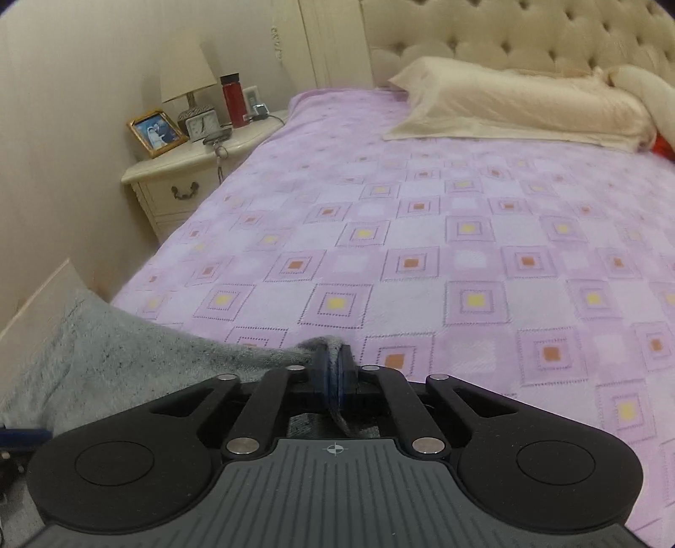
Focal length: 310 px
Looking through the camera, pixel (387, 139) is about 48.8 cm away.
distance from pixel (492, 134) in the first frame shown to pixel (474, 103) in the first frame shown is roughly 7.4 cm
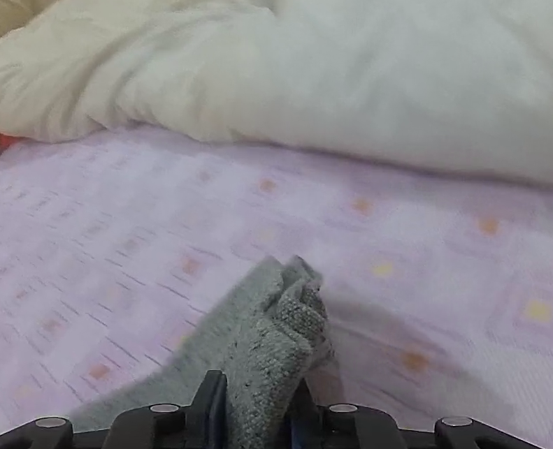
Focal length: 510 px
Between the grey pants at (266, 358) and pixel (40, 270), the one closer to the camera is the grey pants at (266, 358).
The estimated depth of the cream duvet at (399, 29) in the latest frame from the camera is 31.2 cm.
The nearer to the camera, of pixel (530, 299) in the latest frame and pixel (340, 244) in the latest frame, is pixel (530, 299) in the latest frame.
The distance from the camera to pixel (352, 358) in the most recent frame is 22.9 cm.
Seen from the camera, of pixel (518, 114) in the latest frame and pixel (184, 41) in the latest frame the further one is pixel (184, 41) in the latest frame.
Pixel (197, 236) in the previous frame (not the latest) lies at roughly 35.3 cm from the camera.
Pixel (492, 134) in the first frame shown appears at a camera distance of 45.0 cm.
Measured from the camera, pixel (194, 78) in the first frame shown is 82.4 cm away.
